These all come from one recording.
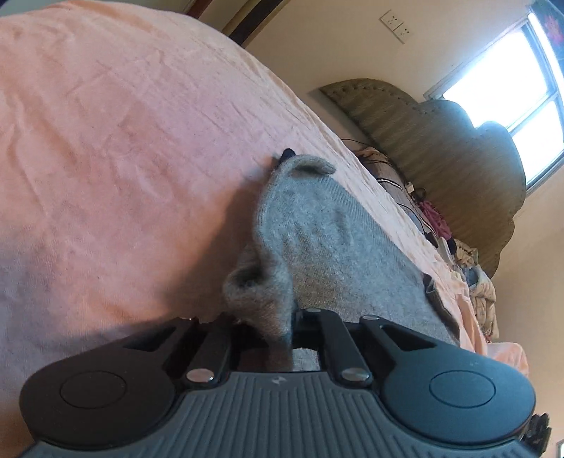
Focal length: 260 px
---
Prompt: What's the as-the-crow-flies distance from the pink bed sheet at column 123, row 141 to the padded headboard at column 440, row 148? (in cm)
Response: 148.6cm

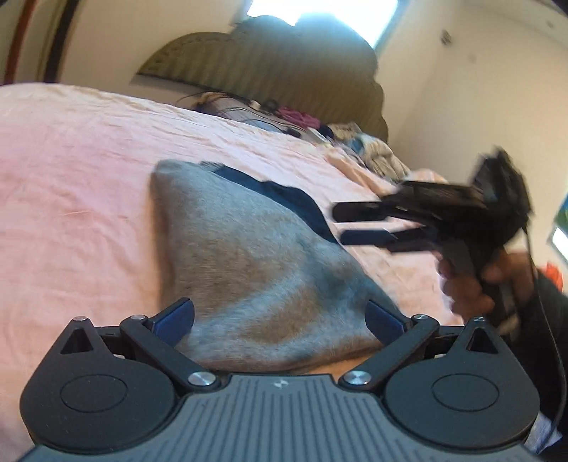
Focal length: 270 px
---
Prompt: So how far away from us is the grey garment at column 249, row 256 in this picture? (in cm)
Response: 19.5cm

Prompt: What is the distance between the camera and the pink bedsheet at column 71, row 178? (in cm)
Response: 21.7cm

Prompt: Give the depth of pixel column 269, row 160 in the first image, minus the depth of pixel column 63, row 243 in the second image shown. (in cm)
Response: 8.5cm

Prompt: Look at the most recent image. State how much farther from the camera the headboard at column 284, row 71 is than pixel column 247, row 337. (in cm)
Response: 121.2cm

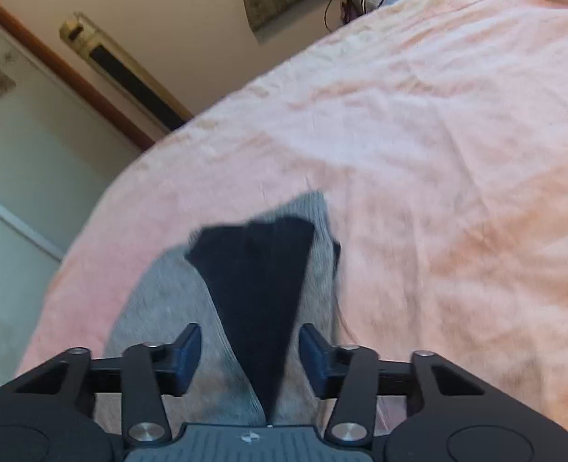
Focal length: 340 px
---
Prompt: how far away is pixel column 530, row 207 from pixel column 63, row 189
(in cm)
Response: 134.1cm

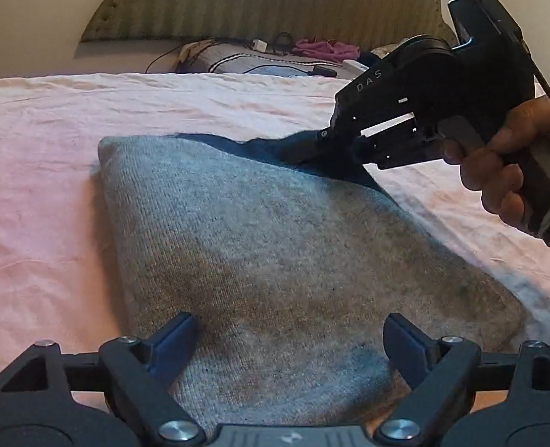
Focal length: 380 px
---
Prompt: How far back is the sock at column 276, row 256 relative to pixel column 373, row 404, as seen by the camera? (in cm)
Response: 4.1cm

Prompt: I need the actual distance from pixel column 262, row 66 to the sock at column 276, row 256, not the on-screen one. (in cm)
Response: 91.0cm

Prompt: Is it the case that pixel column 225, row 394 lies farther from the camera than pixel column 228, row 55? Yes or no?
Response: No

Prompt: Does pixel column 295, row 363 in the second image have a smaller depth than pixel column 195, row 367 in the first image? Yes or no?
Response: No

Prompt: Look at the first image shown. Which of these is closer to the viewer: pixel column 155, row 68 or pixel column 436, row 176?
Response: Pixel column 155, row 68

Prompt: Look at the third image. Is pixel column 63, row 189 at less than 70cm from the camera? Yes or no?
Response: No

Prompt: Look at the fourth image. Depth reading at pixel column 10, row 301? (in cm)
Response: 16.6cm

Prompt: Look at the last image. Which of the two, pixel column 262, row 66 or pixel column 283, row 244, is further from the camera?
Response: Pixel column 262, row 66

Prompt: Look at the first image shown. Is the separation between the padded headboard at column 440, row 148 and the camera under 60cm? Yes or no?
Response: No

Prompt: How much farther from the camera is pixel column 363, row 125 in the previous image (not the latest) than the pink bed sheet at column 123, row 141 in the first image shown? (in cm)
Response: 18.1cm

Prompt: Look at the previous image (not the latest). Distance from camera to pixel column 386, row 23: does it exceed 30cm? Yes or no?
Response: Yes

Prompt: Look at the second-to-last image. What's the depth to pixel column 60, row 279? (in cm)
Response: 64.2cm

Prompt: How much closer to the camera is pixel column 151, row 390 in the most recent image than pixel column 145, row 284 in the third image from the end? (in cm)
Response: 10.1cm

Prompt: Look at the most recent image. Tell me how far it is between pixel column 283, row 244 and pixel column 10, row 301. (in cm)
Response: 15.2cm

